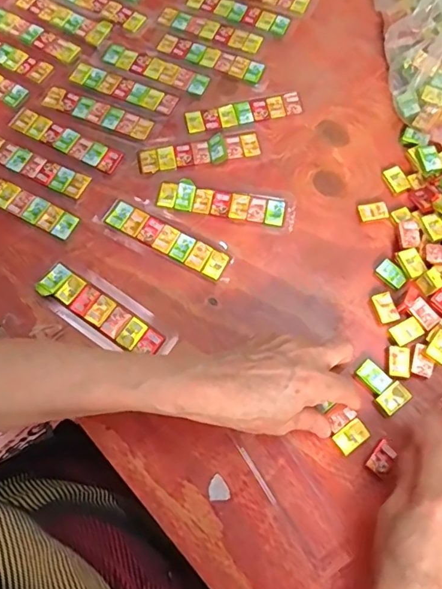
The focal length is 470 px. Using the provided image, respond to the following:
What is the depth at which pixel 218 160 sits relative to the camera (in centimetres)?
45.2

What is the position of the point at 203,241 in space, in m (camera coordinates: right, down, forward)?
(-0.016, -0.049, 0.427)

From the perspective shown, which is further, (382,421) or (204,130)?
(204,130)

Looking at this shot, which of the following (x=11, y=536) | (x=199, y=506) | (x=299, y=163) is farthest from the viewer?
(x=299, y=163)

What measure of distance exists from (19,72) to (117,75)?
0.106 metres

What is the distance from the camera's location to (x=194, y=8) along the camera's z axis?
515 mm

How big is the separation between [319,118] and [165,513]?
392 millimetres

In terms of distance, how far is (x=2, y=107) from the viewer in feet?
1.551

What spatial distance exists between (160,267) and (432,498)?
0.878ft

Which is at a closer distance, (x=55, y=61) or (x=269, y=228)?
(x=269, y=228)

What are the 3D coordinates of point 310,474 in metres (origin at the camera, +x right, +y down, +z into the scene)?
(0.069, 0.138, 0.369)

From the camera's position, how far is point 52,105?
470 mm

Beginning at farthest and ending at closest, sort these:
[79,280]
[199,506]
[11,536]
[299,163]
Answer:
[299,163], [79,280], [199,506], [11,536]

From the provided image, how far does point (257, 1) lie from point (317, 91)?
5.53 inches

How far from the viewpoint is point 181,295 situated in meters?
0.415

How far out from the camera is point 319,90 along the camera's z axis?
1.588 feet

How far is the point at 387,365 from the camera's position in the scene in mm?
389

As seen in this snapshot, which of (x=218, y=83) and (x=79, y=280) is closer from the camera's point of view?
(x=79, y=280)

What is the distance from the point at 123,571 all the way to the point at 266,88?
0.456 metres

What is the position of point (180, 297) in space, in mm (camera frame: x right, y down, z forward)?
(-36, 3, 414)

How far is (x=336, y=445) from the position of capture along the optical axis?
372mm

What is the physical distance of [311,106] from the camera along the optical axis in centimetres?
47.6

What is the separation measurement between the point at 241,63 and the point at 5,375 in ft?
1.270
